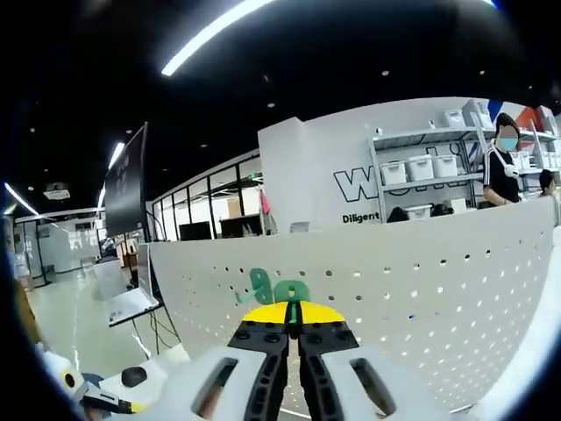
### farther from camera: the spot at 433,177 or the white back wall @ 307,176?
The white back wall @ 307,176.

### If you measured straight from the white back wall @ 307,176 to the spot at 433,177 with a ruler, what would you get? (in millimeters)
1687 mm.

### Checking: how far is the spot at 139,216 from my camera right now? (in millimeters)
437 mm.

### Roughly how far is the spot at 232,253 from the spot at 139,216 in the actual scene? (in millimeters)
465 mm.

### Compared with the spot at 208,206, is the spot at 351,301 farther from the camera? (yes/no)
No.

